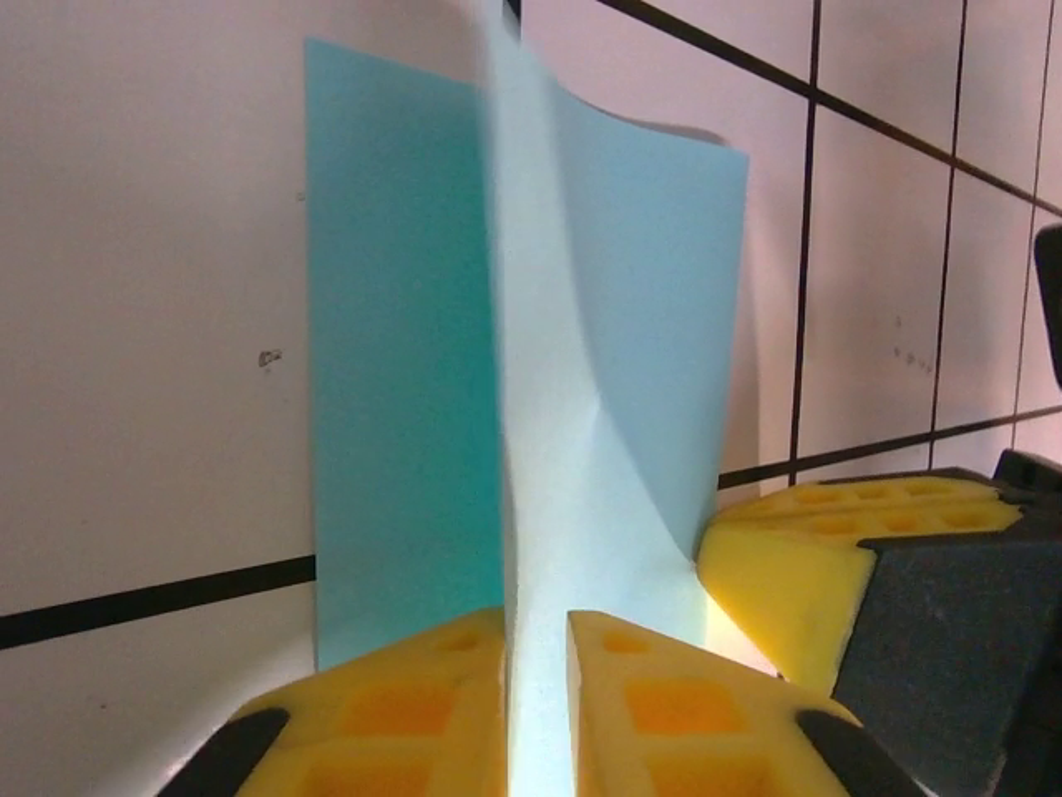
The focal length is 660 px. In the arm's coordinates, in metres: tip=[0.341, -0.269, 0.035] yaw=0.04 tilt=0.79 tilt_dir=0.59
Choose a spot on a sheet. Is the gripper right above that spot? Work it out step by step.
Sheet: at (614, 332)
Spot straight below the gripper: (442, 592)
Gap right in the image: about 0.041 m
Gap up in the image: about 0.045 m
Image right, in the arm's axes = (cos(yaw), sin(yaw)) = (cos(0.04), sin(0.04)) = (0.999, 0.040)
Image up, in the arm's axes = (-sin(yaw), cos(yaw)) = (-0.040, 0.999)
Move = gap right * image right + gap up * image up = 0.041 * (0.999, 0.040) + 0.045 * (-0.040, 0.999) = (0.039, 0.047) m
New position = tip + move = (0.341, -0.269) + (0.039, 0.047) = (0.380, -0.222) m
Length of the move = sqrt(0.039^2 + 0.047^2) = 0.061 m
Lined up (within 0.02 m)? 0.061 >= 0.02, so no
